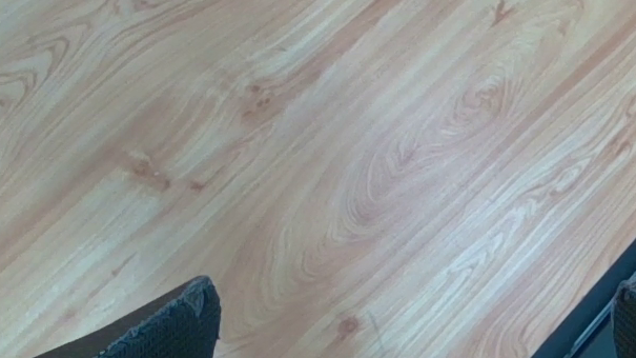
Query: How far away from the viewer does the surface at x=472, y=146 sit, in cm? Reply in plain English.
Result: The surface at x=472, y=146 appears at a camera distance of 50 centimetres.
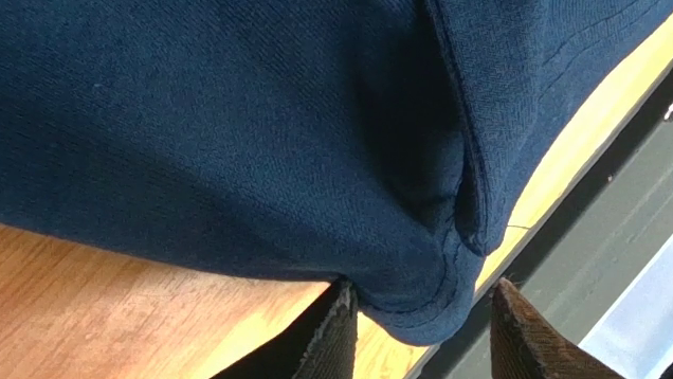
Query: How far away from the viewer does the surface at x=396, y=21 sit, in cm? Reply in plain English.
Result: The surface at x=396, y=21 appears at a camera distance of 10 centimetres.
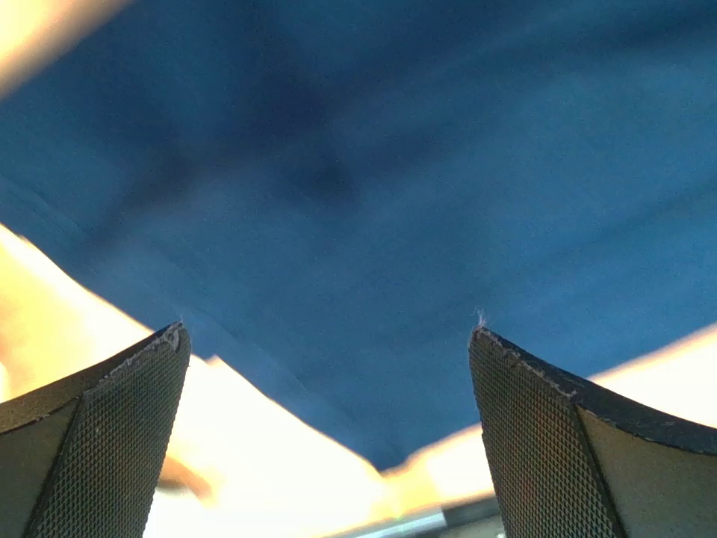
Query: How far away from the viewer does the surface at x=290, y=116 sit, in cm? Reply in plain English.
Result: The surface at x=290, y=116 appears at a camera distance of 17 centimetres.
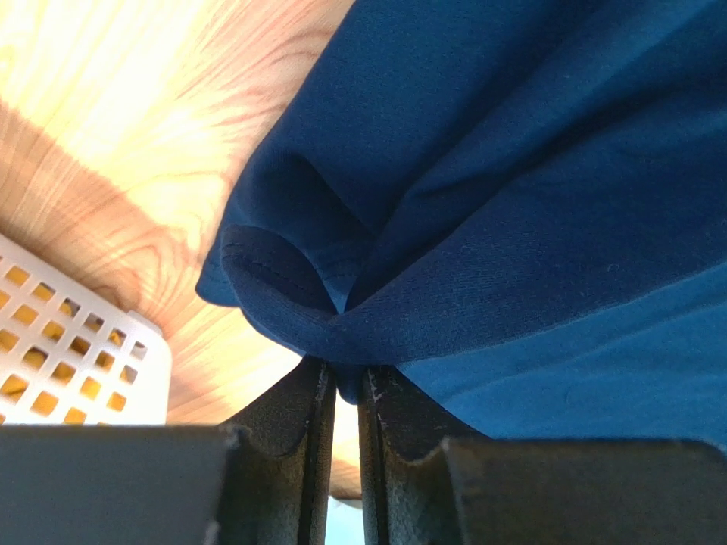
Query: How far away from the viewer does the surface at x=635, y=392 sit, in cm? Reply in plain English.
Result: The surface at x=635, y=392 appears at a camera distance of 22 centimetres.
